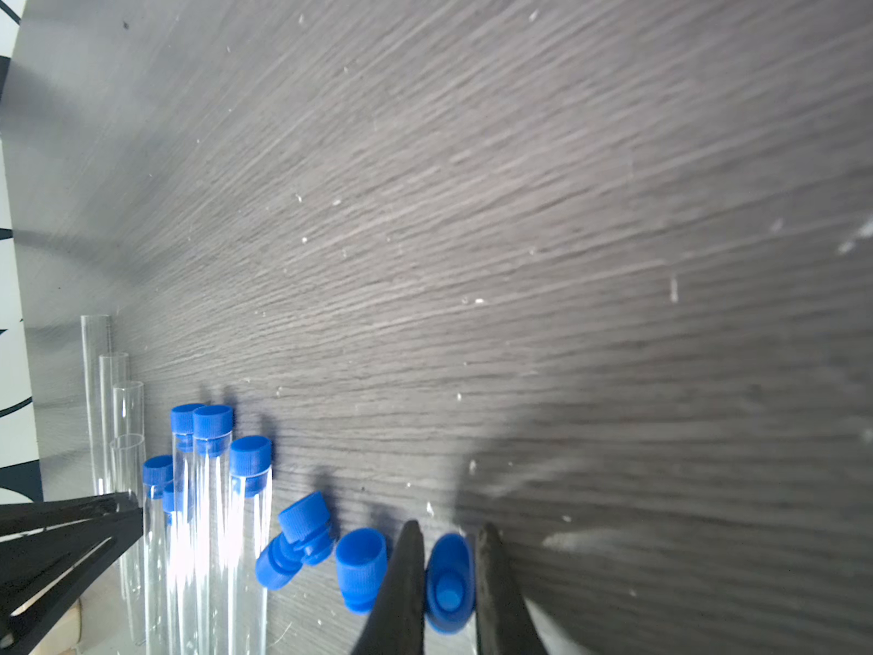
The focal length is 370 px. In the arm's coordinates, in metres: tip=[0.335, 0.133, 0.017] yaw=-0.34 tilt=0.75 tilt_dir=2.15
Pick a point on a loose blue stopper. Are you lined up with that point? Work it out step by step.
Loose blue stopper: pixel (450, 583)
Going straight down, the gripper lands at: (465, 539)
Offset right in the picture ≈ 0.007 m (as if seen from straight overhead; perspective puts the point's pixel left of the landing spot)
Offset up in the picture ≈ 0.000 m
Picture right, in the arm's axes = (cos(yaw), sin(yaw)) = (cos(-0.34), sin(-0.34)) = (0.943, -0.333)
Picture up, in the arm's axes = (-sin(yaw), cos(yaw)) = (0.333, 0.943)
Move = offset right × picture right + offset up × picture up = 0.007 × (0.943, -0.333) + 0.000 × (0.333, 0.943) = (0.007, -0.002) m
Goal = tip + move = (0.335, 0.133) + (0.007, -0.002) = (0.342, 0.131) m
Length of the move = √(0.007² + (-0.002)²) = 0.007 m
Lined up (within 0.02 m)? 0.007 < 0.02, so yes
